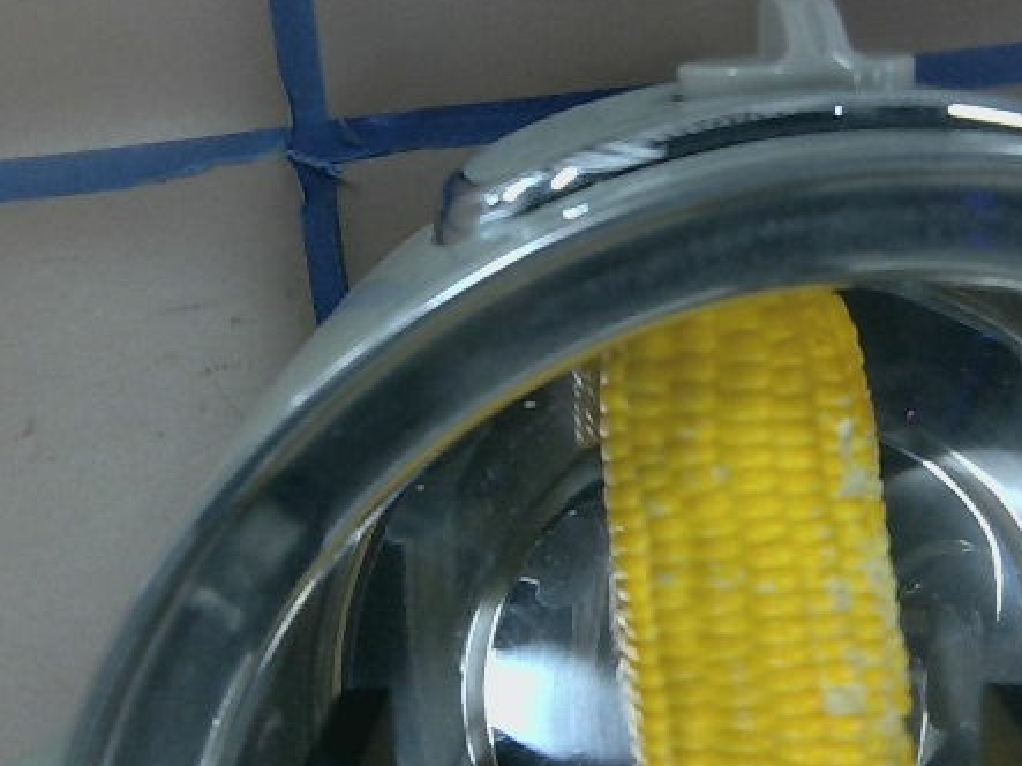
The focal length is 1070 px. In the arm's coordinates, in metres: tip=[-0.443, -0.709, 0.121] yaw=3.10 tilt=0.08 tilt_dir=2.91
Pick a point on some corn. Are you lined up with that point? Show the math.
Corn: at (757, 605)
Spot straight below the gripper: (654, 637)
Error right in the picture ≈ 0.019 m
Error up in the picture ≈ 0.005 m
Picture right, in the arm's axes = (cos(yaw), sin(yaw)) = (cos(3.10), sin(3.10)) = (-0.999, 0.042)
Picture up, in the arm's axes = (-sin(yaw), cos(yaw)) = (-0.042, -0.999)
Move = error right · picture right + error up · picture up = 0.019 · (-0.999, 0.042) + 0.005 · (-0.042, -0.999) = (-0.019, -0.004) m
New position = tip + move = (-0.443, -0.709) + (-0.019, -0.004) = (-0.462, -0.713) m
Length of the move = √((-0.019)² + (-0.004)²) = 0.019 m
Lined up (within 0.02 m)? 0.019 < 0.02, so yes
